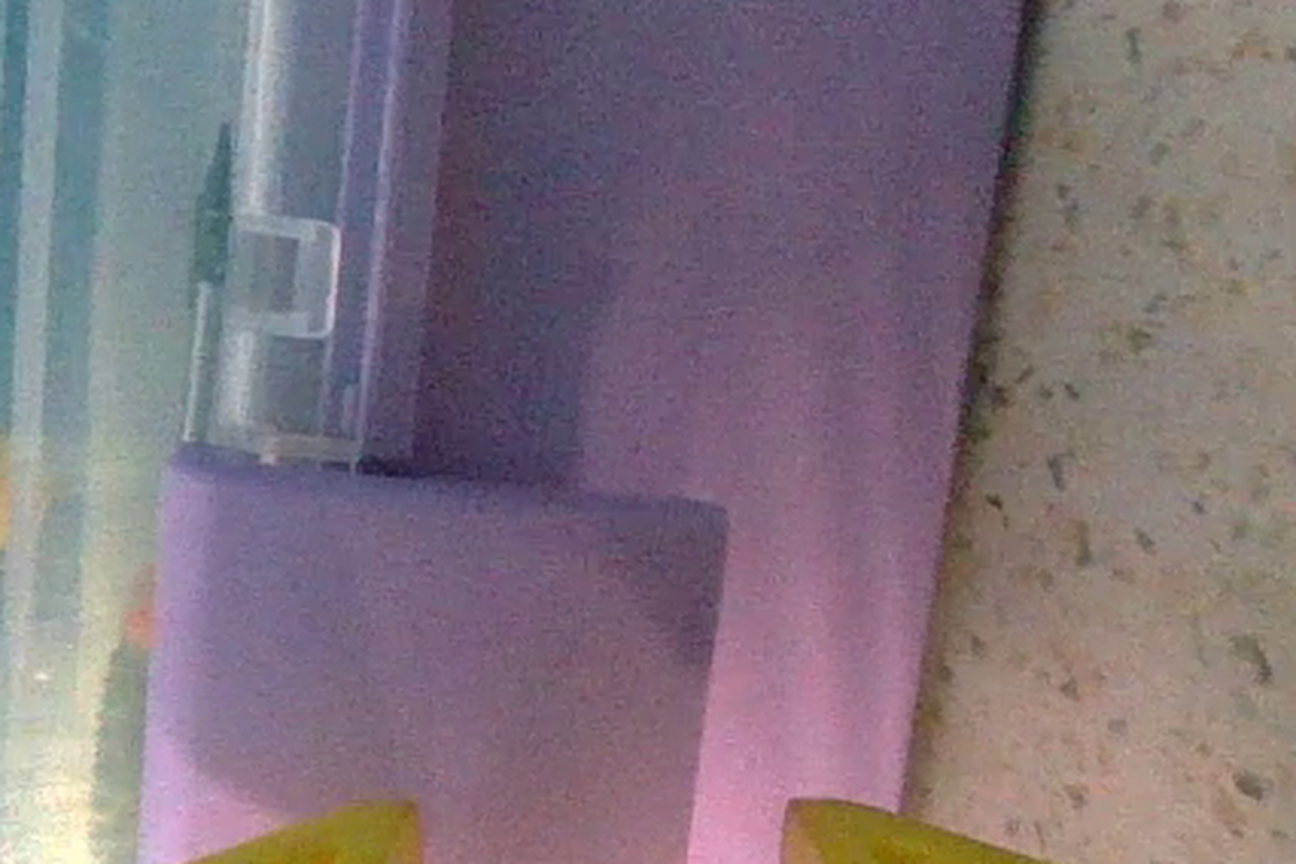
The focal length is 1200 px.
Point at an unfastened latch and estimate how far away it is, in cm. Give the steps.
Location: (427, 710)
Endpoints: (147, 719), (695, 776)
Apparent size = √((695 - 147)² + (776 - 719)²) = 551 px
Physical size ≈ 5.0 cm
Distance from the camera = focal length · physical size / apparent size = 1200 · 5.0 / 551 = 10.9 cm
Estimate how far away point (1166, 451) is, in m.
0.110
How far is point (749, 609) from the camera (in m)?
0.127
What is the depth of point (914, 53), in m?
0.124
